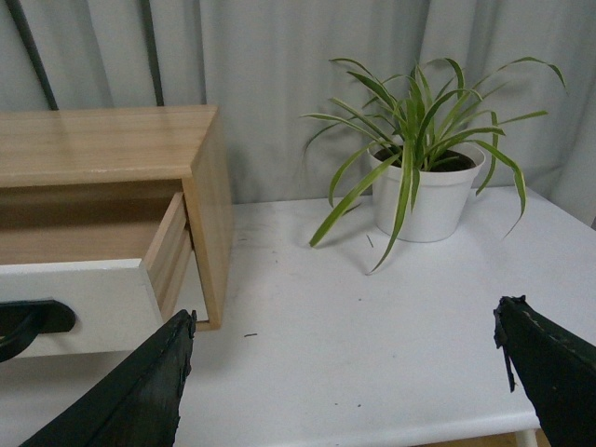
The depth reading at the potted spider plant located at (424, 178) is 21.2 in.
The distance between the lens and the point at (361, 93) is 24.6 in.
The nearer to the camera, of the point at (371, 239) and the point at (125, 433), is the point at (125, 433).
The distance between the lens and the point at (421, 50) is 22.6 in.
